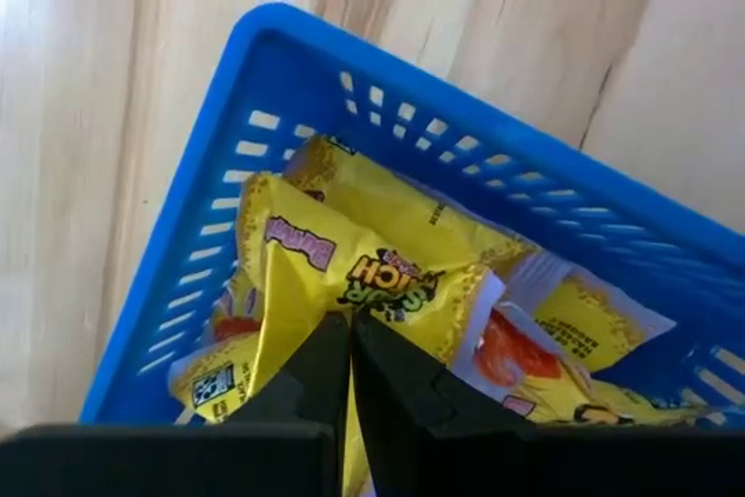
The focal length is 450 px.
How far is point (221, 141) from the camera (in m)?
0.091
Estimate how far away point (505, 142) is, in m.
0.079
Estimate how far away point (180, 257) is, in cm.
10.3
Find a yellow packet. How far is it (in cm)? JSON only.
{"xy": [429, 229], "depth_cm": 10.8}
